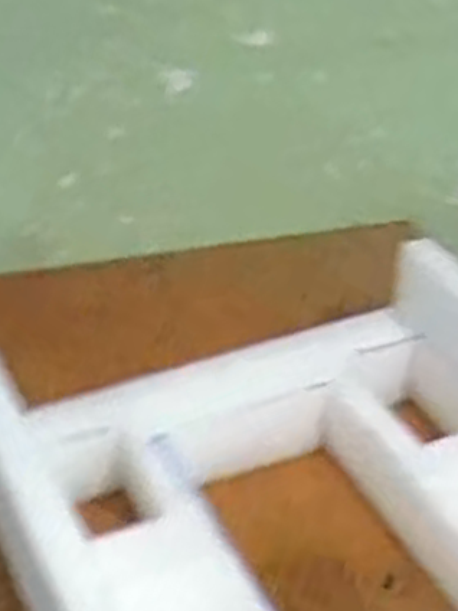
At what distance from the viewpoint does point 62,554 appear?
0.673 m

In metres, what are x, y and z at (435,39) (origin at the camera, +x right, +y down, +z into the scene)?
(0.208, -0.267, 1.082)

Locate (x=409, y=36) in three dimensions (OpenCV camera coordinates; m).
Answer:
(0.179, -0.265, 1.066)

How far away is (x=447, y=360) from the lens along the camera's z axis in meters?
0.893

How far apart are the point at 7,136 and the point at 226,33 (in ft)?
0.768

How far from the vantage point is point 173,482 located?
0.812 meters

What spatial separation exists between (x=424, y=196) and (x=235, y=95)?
0.289 m

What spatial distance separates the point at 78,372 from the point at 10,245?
209mm

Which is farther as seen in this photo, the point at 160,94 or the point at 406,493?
the point at 160,94

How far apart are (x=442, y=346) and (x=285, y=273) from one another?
19.7 centimetres

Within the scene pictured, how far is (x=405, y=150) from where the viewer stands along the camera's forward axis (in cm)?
120.0

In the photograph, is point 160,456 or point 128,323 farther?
point 128,323

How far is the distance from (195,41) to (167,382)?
34.0 cm

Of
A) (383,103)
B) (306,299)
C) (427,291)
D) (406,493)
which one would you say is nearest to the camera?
(406,493)

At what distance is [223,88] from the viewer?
107.0cm

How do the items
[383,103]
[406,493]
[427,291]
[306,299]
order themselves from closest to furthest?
[406,493]
[427,291]
[306,299]
[383,103]

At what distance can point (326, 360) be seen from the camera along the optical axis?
898 mm

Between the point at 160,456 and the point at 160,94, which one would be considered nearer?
the point at 160,456

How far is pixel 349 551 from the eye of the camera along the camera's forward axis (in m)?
0.871

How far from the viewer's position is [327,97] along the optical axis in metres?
1.117

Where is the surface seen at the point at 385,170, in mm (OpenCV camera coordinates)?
(177, -152, 1214)

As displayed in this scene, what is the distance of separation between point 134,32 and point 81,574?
0.534 meters

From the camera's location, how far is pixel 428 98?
45.20 inches
